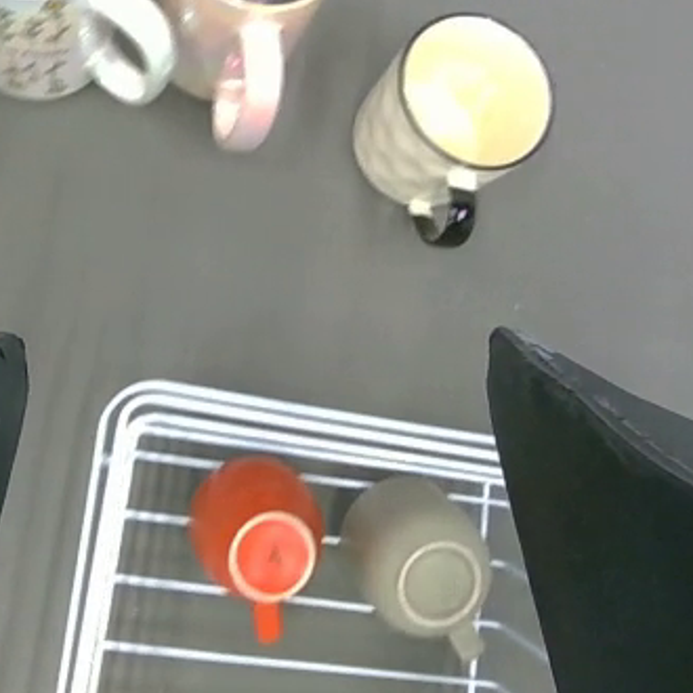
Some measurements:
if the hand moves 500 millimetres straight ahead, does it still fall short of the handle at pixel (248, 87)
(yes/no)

No

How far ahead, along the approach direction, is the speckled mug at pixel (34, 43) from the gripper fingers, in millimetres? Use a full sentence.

Looking down the gripper's axis, the fingertips are behind the speckled mug at pixel (34, 43) by 246 millimetres.

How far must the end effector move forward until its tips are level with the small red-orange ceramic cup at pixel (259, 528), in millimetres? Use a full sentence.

Projected onto the approach axis, the distance from the fingertips to the small red-orange ceramic cup at pixel (259, 528) comes to 54 millimetres.

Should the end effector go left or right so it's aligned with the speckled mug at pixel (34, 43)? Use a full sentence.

Relative to the end effector, the speckled mug at pixel (34, 43) falls on the left.

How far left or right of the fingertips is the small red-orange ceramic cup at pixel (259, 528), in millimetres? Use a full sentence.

To be in line with the small red-orange ceramic cup at pixel (259, 528), the fingertips should slide 3 millimetres to the right.

